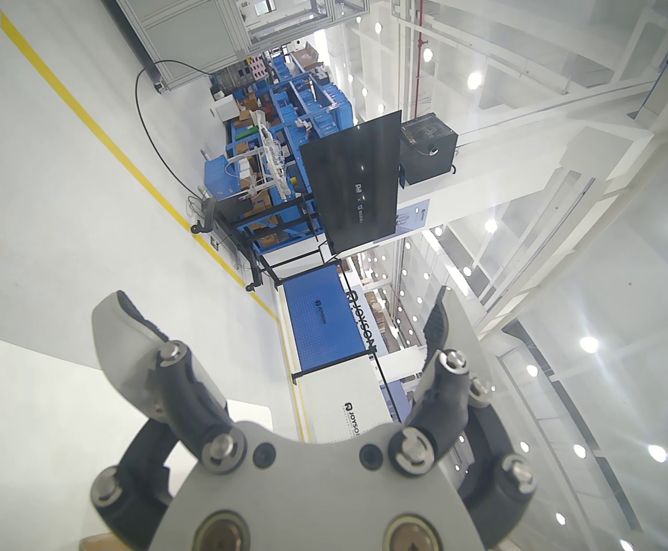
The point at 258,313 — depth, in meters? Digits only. 2.843
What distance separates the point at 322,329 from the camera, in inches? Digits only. 135.4
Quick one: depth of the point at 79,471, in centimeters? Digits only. 26.2
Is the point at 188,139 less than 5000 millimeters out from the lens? yes
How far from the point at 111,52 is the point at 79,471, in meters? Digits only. 2.535
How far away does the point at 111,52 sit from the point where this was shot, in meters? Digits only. 1.569
